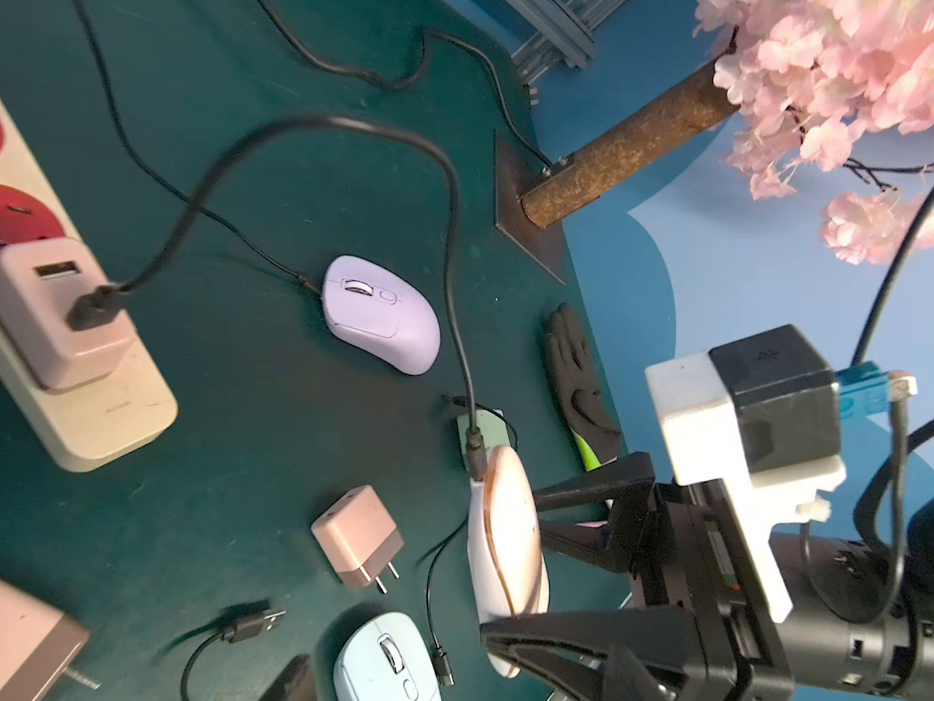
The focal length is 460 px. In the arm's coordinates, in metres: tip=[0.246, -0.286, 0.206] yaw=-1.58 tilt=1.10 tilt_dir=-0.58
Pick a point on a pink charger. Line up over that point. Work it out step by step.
Pink charger: pixel (60, 320)
Spot straight below the gripper: (165, 626)
Error right in the picture ≈ -0.072 m
Error up in the picture ≈ 0.092 m
Picture right, in the arm's axes = (cos(yaw), sin(yaw)) = (cos(-1.58), sin(-1.58)) = (-0.009, -1.000)
Picture up, in the arm's axes = (-sin(yaw), cos(yaw)) = (1.000, -0.009)
Move = error right × picture right + error up × picture up = -0.072 × (-0.009, -1.000) + 0.092 × (1.000, -0.009) = (0.093, 0.071) m
New position = tip + move = (0.246, -0.286) + (0.093, 0.071) = (0.339, -0.215) m
Length of the move = √(0.093² + 0.071²) = 0.117 m
Lined up to begin with (within 0.02 m)? 0.117 ≥ 0.02, so no
